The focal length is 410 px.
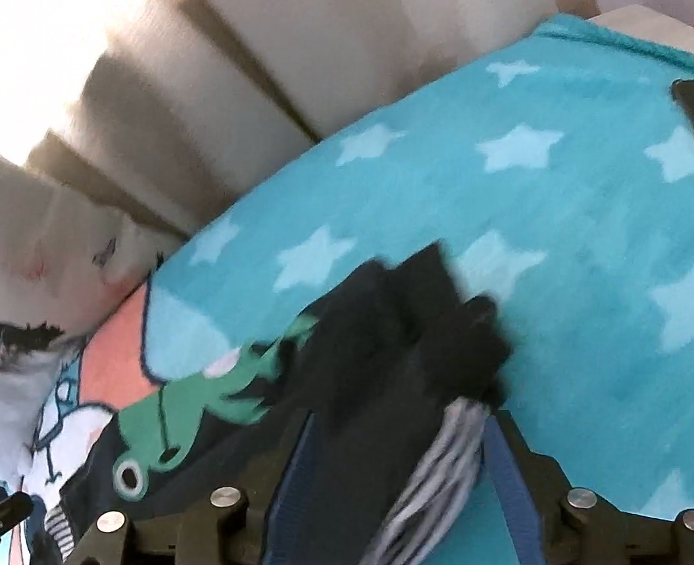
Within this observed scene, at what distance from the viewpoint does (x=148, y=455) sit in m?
0.223

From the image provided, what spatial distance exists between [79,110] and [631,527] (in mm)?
415

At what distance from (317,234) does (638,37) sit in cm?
35.8

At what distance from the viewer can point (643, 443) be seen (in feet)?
0.430

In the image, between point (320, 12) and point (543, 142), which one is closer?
point (543, 142)

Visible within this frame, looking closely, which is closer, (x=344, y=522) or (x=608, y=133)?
(x=344, y=522)

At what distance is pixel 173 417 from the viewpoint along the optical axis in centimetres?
22.9

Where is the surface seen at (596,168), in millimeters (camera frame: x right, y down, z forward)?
(154, -75, 213)

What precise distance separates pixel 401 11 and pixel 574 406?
0.366 m

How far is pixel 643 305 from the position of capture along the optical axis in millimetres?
161

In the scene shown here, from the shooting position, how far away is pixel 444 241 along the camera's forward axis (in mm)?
239

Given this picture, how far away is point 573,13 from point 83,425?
27.13 inches

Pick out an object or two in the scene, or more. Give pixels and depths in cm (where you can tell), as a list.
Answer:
- pants (381,386)
- frog (197,406): 22.6 cm
- teal star blanket (637,321): 15.9 cm

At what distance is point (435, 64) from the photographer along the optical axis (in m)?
0.370

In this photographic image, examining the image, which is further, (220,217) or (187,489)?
(220,217)

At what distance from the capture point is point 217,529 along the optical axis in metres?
0.064

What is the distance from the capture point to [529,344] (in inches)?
7.12

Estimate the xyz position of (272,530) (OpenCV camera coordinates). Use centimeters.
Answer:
(-1.6, 4.8, 6.8)
